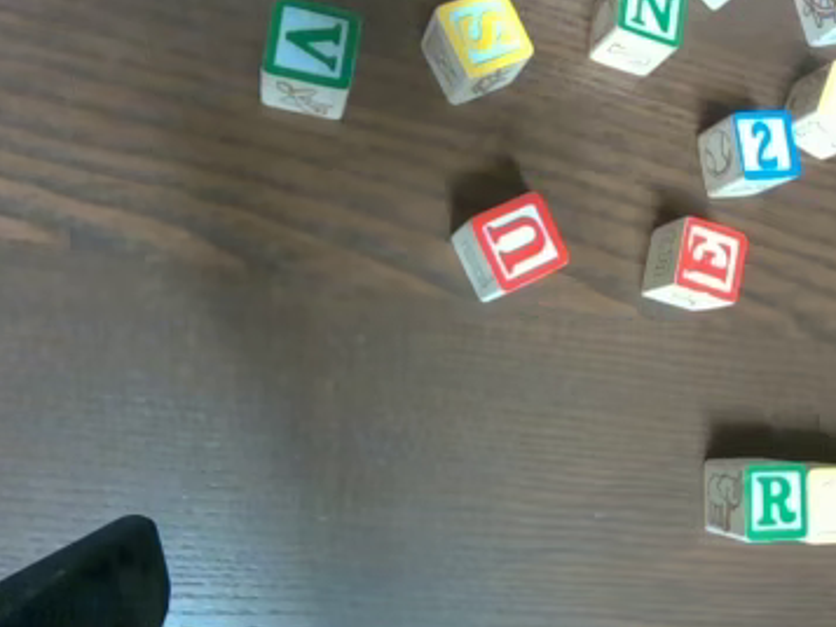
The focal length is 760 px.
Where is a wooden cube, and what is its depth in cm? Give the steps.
Pixel: (506, 242)
Endpoints: (463, 268), (554, 226)
Apparent span = √((554 - 463)² + (268 - 226)²) = 100 px
Real span ≈ 3.9 cm
Distance = focal length · real span / apparent span = 760 · 3.9 / 100 = 29.6 cm
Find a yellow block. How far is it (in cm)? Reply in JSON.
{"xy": [485, 36], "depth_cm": 28.7}
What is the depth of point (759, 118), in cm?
32.4
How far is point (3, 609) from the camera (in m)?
0.071
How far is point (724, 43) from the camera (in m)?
0.359
